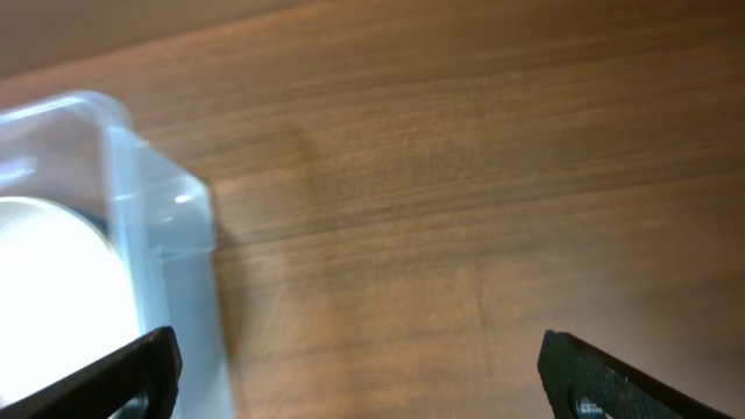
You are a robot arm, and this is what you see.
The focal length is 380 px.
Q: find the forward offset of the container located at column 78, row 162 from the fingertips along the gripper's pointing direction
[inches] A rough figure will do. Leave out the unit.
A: 7
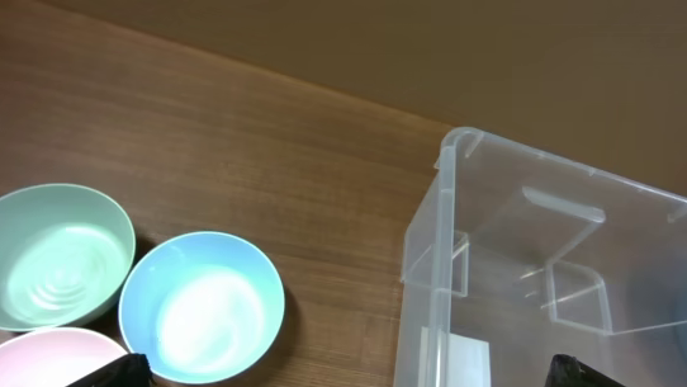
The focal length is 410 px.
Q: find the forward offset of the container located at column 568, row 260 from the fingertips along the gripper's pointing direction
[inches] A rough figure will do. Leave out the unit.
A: 13
